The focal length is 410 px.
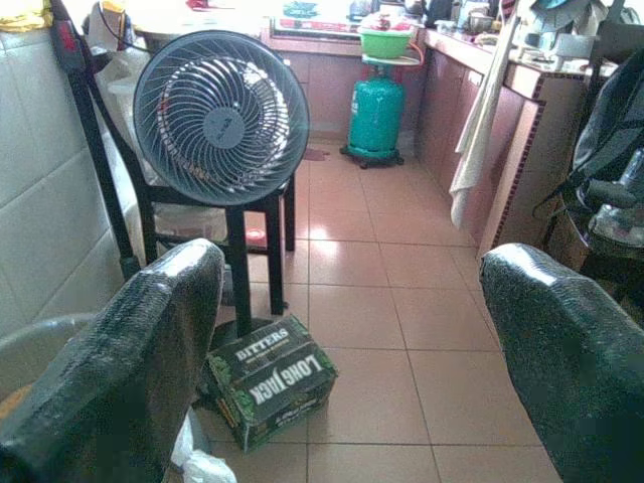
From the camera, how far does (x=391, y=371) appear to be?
3.362ft

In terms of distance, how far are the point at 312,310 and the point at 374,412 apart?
1.190ft

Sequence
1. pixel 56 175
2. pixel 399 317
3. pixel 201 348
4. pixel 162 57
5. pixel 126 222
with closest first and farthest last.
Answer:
pixel 201 348
pixel 162 57
pixel 56 175
pixel 126 222
pixel 399 317

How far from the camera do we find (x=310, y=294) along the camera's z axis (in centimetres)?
126.4

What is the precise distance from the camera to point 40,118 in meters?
0.766

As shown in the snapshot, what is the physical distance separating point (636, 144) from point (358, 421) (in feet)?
2.995

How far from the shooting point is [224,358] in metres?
0.847

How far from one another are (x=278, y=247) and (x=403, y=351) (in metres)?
0.432

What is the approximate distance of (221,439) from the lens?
86.2 centimetres

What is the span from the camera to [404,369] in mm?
1029

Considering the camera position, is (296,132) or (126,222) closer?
(296,132)

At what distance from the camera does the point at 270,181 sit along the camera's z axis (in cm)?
62.4

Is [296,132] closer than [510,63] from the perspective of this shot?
Yes

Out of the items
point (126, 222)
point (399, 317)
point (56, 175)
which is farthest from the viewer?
point (399, 317)

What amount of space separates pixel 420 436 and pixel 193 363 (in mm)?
937

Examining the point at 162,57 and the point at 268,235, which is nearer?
the point at 162,57

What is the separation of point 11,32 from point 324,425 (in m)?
0.956

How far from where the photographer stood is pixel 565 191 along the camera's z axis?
1.070m

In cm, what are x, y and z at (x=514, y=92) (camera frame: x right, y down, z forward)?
(60.9, -45.4, 128.1)

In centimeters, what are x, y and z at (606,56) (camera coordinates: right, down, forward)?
(78.4, -49.3, 111.9)

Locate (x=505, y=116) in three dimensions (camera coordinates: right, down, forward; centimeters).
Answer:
(60.2, -39.2, 133.2)

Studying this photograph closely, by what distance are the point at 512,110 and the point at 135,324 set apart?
1.436 m

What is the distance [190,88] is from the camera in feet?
1.838
